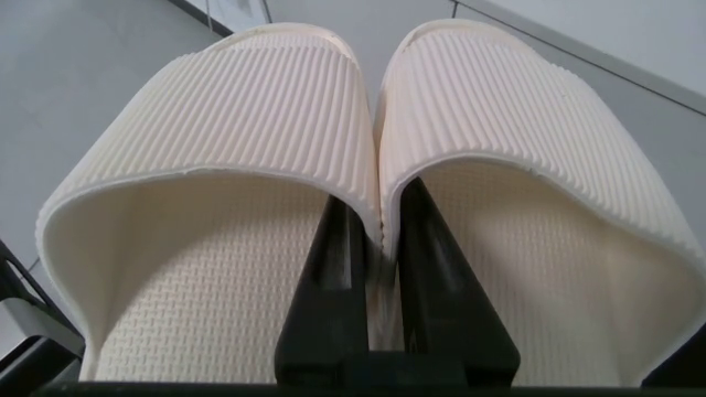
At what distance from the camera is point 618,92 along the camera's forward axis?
25.5cm

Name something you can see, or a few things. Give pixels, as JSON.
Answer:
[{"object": "white slippers", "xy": [221, 165]}]

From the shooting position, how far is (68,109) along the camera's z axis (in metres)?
1.34

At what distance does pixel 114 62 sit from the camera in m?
1.40

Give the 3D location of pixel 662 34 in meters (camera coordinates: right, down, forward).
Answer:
(0.215, -0.112, 0.243)

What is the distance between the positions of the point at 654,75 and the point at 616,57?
26 mm

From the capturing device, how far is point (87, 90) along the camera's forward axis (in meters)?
1.36

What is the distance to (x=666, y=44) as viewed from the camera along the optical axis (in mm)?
239

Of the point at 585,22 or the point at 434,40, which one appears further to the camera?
the point at 585,22

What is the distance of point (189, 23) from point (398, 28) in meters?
1.38

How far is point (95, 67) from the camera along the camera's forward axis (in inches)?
55.23

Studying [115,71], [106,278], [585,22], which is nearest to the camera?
[106,278]

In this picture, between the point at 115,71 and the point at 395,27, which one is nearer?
the point at 395,27

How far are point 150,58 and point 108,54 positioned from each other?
0.637 ft

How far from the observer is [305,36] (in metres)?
0.18

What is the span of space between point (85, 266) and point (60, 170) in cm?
144.7

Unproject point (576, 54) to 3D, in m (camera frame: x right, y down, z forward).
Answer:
(0.164, -0.103, 0.256)

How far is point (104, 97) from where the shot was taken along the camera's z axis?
134.0 cm
